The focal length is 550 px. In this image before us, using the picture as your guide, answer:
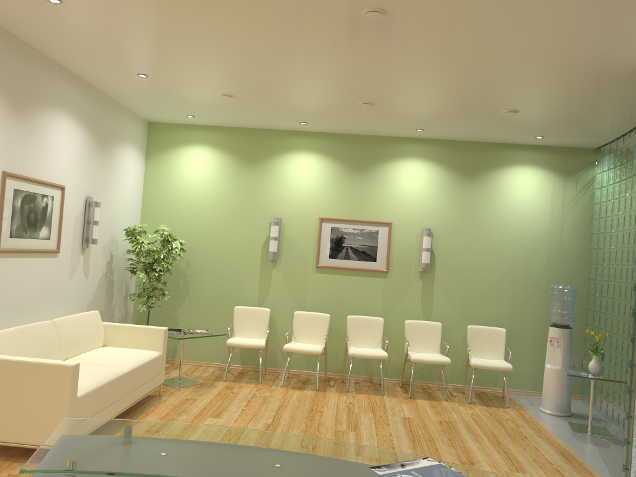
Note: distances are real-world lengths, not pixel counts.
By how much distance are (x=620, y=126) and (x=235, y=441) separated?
6.17 meters

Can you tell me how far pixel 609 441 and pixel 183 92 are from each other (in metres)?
5.79

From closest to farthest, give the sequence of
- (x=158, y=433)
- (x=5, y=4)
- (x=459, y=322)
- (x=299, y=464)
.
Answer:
(x=299, y=464)
(x=158, y=433)
(x=5, y=4)
(x=459, y=322)

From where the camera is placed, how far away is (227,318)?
763 cm

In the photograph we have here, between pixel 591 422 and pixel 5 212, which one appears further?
pixel 591 422

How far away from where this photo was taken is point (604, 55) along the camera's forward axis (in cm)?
421

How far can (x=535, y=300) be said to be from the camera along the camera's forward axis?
7378 millimetres

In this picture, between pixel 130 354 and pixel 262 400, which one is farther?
pixel 262 400

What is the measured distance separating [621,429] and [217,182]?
575 centimetres

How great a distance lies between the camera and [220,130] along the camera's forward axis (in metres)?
7.72

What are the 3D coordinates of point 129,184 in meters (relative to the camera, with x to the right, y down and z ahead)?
(-2.50, -0.71, 7.30)

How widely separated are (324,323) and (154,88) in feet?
11.7

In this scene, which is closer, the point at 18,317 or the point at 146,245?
the point at 18,317

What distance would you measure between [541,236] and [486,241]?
742 mm

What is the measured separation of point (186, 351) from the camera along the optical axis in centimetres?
766

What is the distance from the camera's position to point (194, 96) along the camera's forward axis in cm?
627

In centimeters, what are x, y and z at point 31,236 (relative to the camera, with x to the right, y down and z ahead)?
(-269, -1, 516)

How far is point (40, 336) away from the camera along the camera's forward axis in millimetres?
4777

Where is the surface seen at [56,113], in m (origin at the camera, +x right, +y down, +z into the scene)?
(-2.58, -1.23, 5.43)

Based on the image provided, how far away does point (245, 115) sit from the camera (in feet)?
22.9

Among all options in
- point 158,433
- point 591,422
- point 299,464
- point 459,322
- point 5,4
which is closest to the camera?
point 299,464

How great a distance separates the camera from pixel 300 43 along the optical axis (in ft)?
14.5

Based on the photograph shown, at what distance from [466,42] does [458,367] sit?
4641 mm
